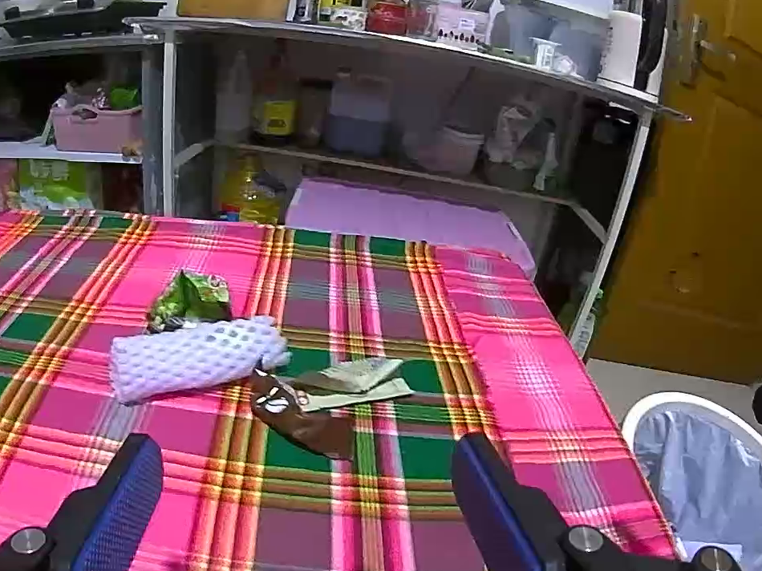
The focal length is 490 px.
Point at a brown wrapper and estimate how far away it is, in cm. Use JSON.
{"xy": [322, 433], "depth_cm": 26.7}
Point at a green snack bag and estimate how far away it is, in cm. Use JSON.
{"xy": [192, 299], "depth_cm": 33.2}
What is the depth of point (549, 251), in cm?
136.4
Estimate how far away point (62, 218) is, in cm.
49.5
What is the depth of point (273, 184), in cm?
134.2
